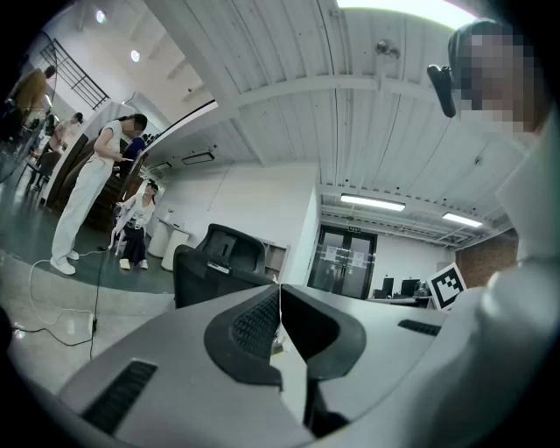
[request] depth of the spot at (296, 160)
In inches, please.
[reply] Around 88.2 in
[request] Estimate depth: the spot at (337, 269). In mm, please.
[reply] Around 3689 mm
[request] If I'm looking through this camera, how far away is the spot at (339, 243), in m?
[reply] Around 3.939 m
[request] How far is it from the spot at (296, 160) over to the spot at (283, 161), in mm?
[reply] Around 230 mm
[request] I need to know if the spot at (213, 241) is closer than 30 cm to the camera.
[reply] No
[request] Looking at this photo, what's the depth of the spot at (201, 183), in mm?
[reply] Around 2865 mm
